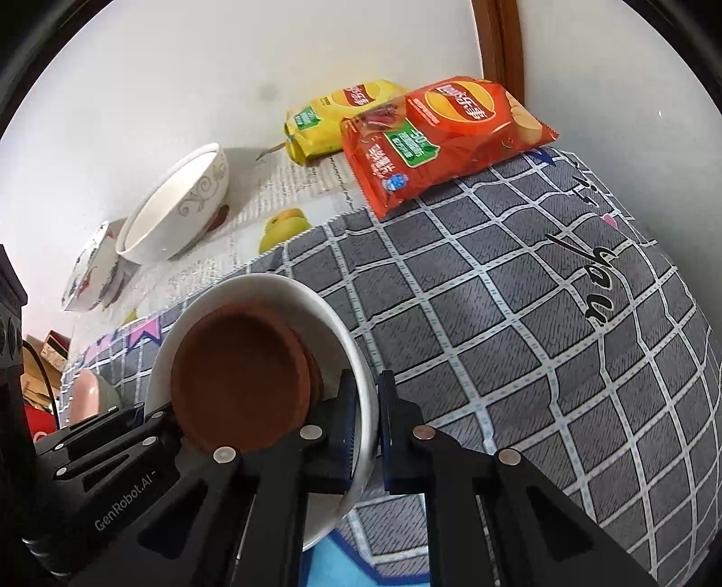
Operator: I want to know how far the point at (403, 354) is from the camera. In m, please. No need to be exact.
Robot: 0.16 m or so.
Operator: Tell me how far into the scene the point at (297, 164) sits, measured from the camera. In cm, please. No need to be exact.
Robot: About 31 cm.
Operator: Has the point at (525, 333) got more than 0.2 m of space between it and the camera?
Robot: no
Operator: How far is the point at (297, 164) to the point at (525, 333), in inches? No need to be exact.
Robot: They're about 12 in apart.
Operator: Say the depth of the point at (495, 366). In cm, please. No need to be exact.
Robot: That's 13 cm.
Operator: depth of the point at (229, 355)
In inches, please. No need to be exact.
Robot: It's 5 in away.
